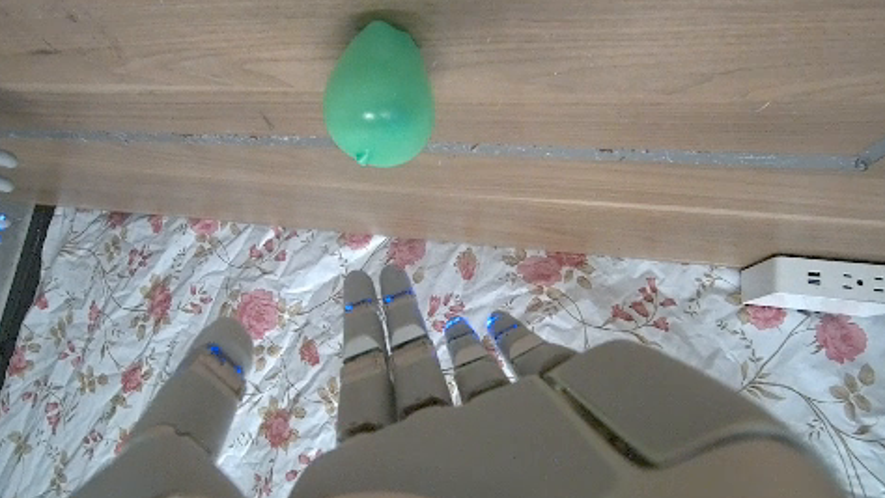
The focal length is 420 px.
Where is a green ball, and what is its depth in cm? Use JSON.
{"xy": [379, 114], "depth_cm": 24.6}
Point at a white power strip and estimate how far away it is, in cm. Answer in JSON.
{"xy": [854, 288], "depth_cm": 48.3}
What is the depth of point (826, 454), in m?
0.511
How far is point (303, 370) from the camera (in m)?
0.661
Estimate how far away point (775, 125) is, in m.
0.296
